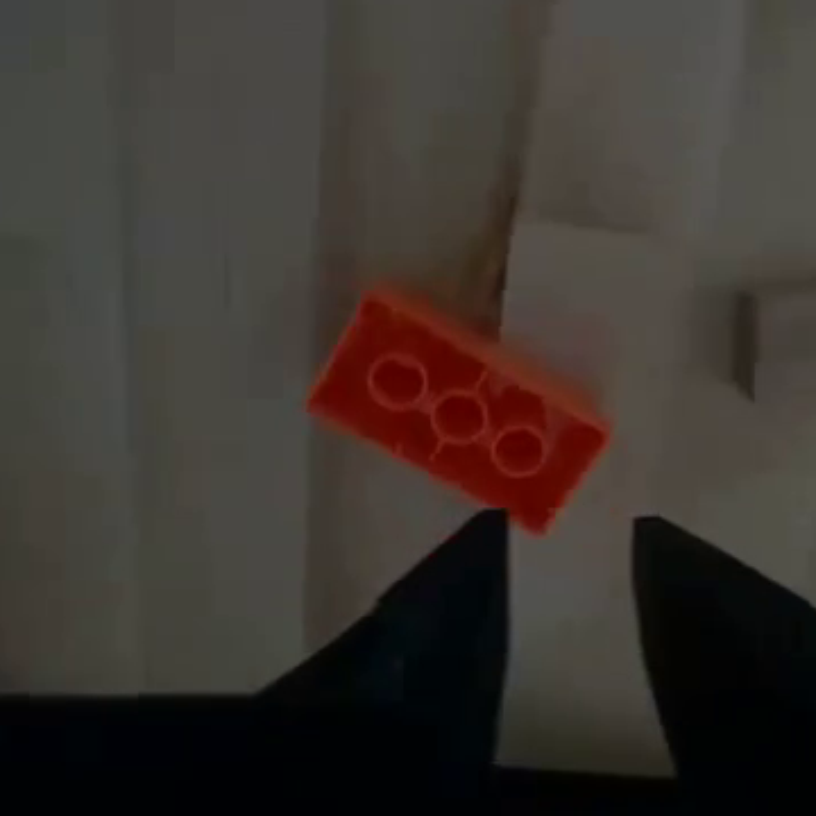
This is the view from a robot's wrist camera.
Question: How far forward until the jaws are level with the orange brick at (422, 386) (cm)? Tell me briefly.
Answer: 5.6 centimetres.

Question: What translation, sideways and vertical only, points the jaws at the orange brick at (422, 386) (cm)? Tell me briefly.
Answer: Translate 2.9 centimetres left and 0.5 centimetres up.

